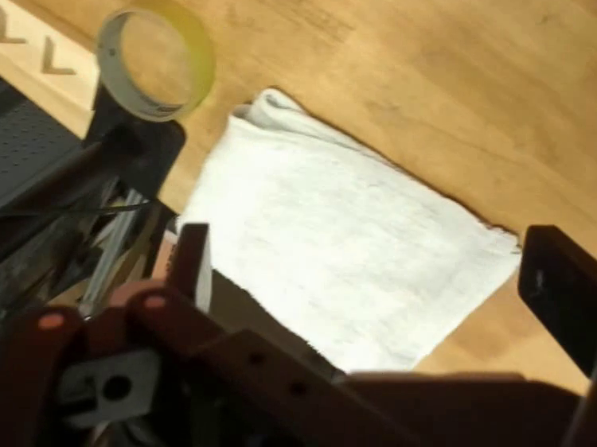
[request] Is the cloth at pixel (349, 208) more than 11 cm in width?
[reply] yes
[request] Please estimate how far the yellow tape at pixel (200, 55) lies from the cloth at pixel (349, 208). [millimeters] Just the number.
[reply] 144
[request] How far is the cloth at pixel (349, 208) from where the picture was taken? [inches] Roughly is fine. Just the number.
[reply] 16
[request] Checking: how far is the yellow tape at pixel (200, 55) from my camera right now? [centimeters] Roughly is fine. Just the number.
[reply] 38
